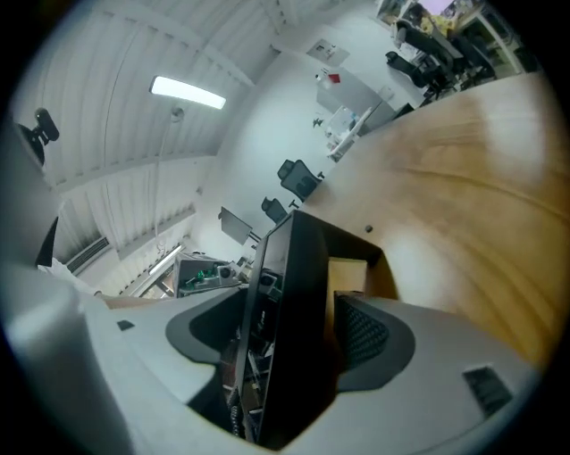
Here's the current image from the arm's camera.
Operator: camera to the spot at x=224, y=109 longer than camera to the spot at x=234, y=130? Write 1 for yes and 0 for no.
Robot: 0
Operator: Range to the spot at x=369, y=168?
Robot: 0.27 m
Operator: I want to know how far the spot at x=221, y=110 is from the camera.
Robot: 1.89 m
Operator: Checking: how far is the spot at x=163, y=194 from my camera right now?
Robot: 2.13 m
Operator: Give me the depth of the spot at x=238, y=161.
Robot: 2.56 m
